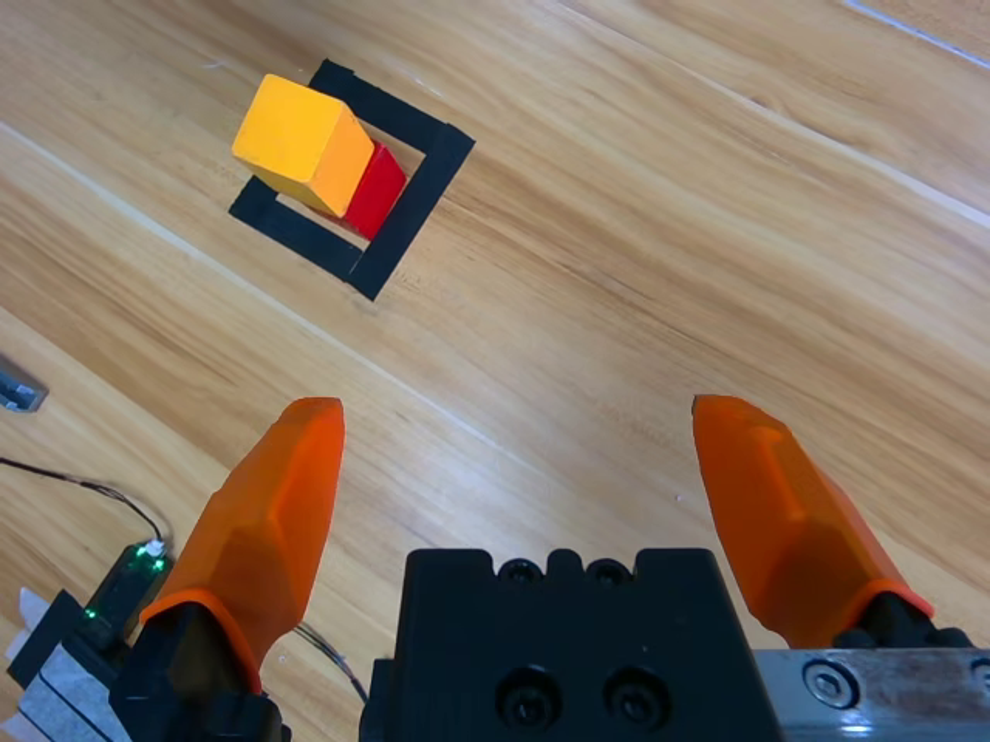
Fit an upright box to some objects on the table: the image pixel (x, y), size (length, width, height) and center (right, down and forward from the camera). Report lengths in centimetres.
red cube: [384, 180]; [4.1, 0.7, 4.0]; [-6.0, -8.8, 31.1] cm

